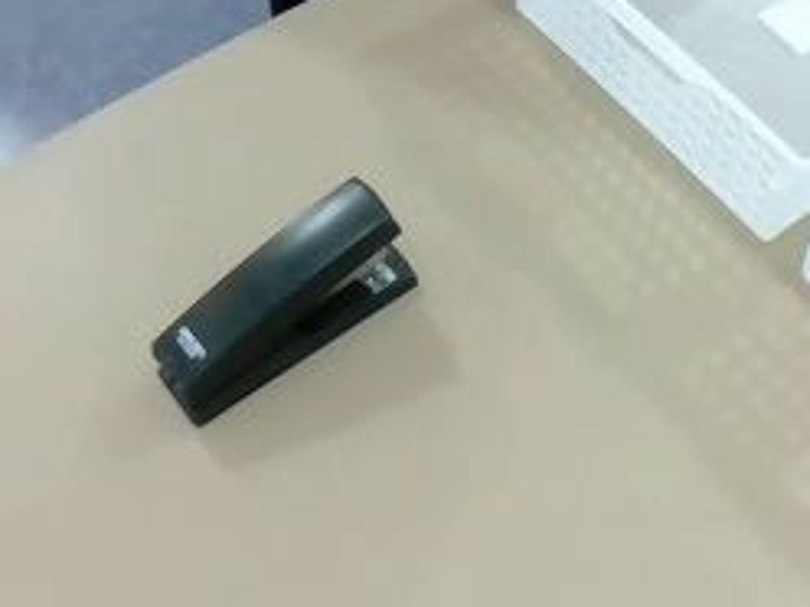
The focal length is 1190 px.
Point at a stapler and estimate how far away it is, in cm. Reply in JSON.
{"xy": [282, 301], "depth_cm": 47.4}
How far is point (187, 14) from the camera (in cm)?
185.6
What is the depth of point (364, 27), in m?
0.617
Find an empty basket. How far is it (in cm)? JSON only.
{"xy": [635, 70], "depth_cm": 55.7}
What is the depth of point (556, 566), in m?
0.470
